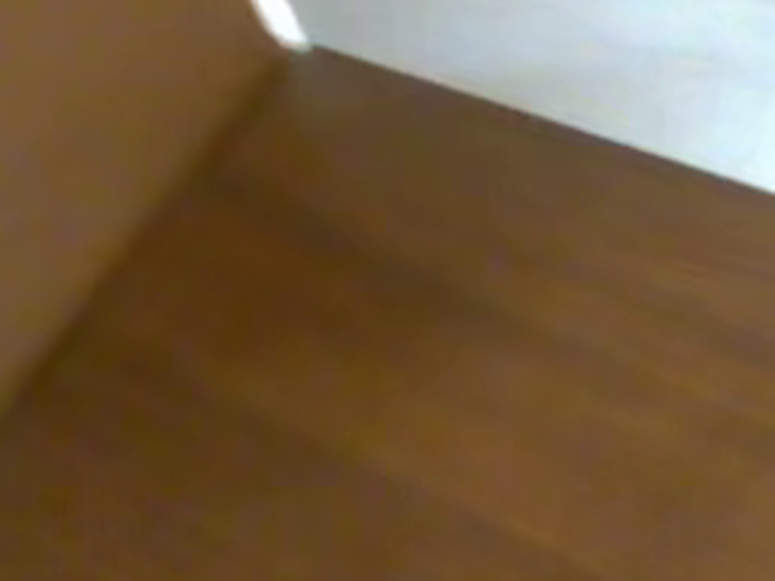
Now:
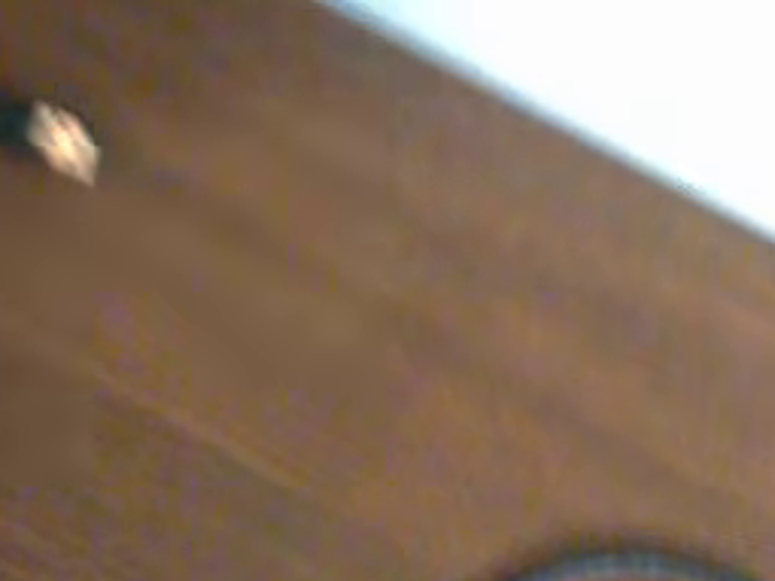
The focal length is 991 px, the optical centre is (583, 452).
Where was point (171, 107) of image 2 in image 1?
[500, 255]
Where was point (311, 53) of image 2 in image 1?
[615, 191]
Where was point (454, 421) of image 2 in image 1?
[772, 510]
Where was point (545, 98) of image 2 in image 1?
out of view
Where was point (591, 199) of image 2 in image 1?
out of view
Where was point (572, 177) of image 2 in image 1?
out of view
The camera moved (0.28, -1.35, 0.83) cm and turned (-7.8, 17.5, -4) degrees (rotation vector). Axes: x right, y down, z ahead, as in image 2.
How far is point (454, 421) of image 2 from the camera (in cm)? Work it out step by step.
Match in image 1: (772, 510)
Lens distortion: small
Corrected for the turn = (772, 510) rotated by (7.8, -17.5, 4) degrees = (467, 376)
Parallax in y = 376 − 421 = -45 px
Pixels from centre = 376 − 452 = -76 px
Depth = (focal length × move down − pixels from centre × move ahead) / parallax = (991 × (-1.35) − (-76) × 0.83) / (-45) = (-1337.85 − (-63.08)) / (-45) = -1274.77 / (-45) = 28.3 cm
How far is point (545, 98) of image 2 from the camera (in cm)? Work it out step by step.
Match in image 1: out of view, so can't triangulate
Estimated depth ≈ 32.2 cm
